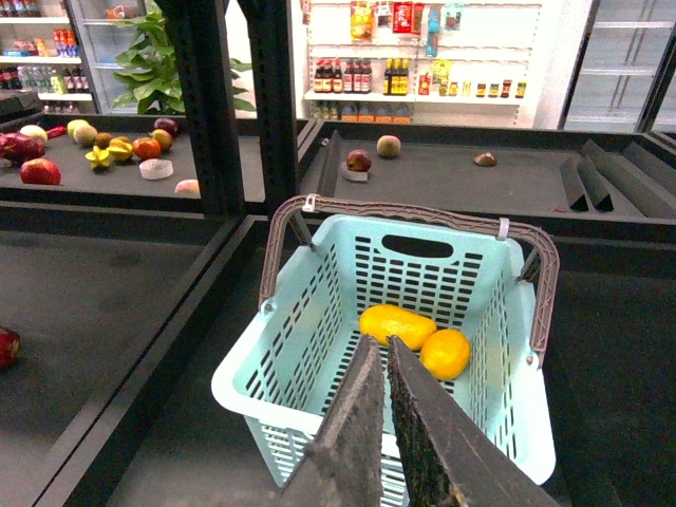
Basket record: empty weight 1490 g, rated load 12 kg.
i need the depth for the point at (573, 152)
about 1528 millimetres
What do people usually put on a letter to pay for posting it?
A postage stamp
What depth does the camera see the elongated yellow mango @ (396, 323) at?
about 640 millimetres
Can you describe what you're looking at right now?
I see a pale mint basket with a brown handle holding two yellow fruits on a dark surface, with my dark gripper fingers in front and more fruit and stocked store shelves behind.
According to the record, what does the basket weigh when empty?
1490 g
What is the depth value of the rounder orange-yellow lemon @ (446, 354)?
about 592 millimetres
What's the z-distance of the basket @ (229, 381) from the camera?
about 378 millimetres
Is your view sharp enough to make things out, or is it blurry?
It's mostly sharp, though the small items on the far shelves lack fine detail.
